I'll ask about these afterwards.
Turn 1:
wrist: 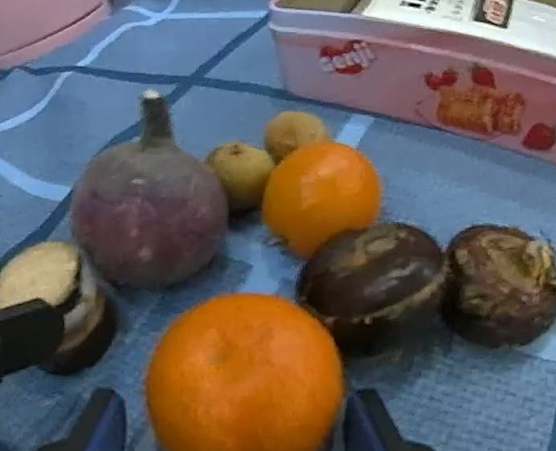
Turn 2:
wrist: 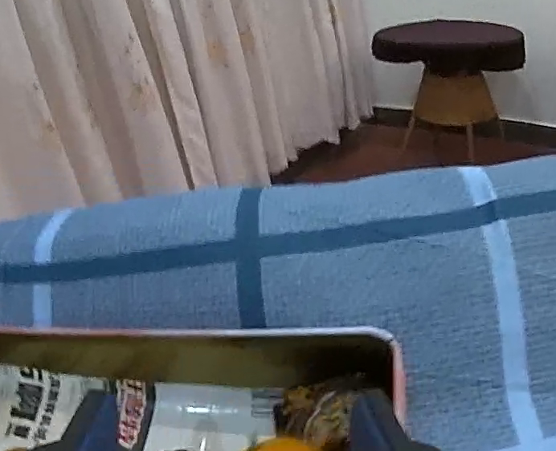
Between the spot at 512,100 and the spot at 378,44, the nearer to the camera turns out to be the spot at 378,44.
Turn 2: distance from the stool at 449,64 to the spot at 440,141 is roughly 40.6 centimeters
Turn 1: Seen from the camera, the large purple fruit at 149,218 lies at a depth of 13.7 centimeters.
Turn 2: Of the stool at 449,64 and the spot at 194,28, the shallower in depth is the spot at 194,28.
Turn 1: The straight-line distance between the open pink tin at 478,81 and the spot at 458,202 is 5.4 centimeters.
